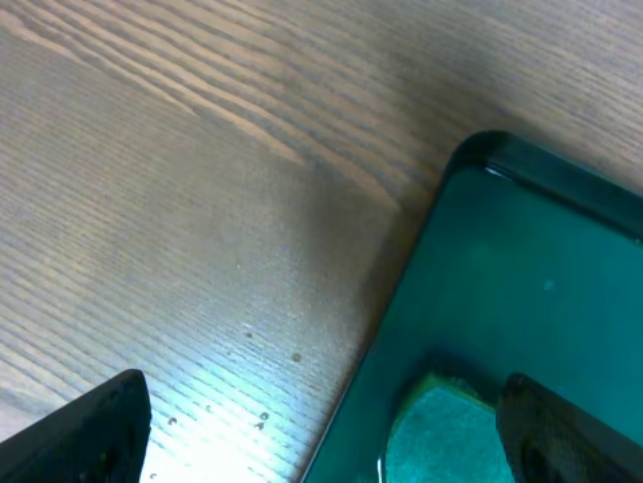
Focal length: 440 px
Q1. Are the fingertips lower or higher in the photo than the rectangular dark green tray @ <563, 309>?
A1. Lower.

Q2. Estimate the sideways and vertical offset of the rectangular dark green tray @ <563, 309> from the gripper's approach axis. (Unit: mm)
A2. Right 138 mm / down 72 mm.

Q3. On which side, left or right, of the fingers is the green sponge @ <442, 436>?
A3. Right.

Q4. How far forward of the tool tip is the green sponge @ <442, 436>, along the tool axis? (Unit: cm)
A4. 7.8 cm.

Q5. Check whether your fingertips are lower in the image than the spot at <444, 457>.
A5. No.

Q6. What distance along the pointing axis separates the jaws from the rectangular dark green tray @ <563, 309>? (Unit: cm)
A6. 13.6 cm.

